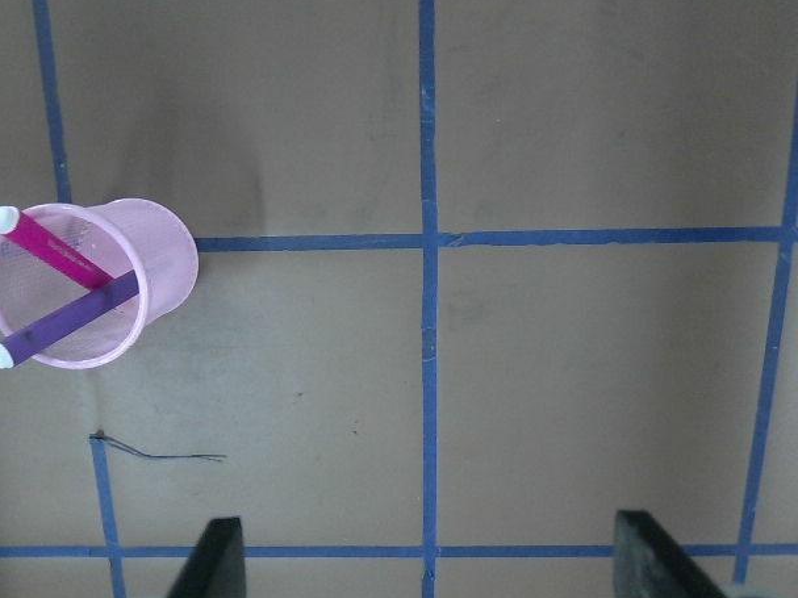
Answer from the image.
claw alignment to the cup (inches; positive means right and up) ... [-5.5, +2.3]
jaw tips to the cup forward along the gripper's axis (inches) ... 8.5
